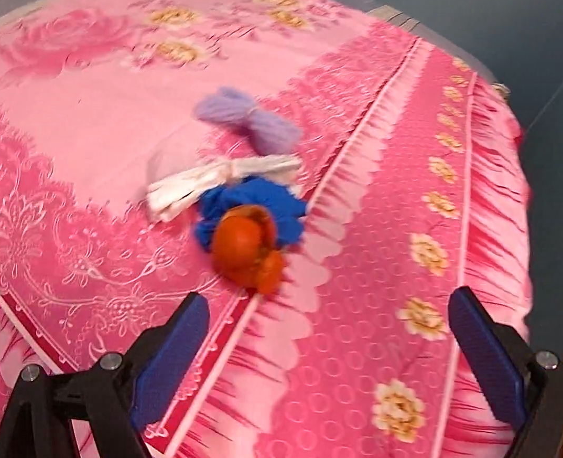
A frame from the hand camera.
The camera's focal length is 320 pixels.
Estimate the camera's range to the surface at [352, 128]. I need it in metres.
0.426 metres
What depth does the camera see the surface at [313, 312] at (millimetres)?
247 millimetres
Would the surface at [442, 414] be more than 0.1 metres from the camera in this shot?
yes
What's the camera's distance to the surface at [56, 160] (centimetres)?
26.3 centimetres
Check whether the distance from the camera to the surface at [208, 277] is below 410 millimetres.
yes
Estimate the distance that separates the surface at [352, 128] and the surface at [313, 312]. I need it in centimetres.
28.2 centimetres
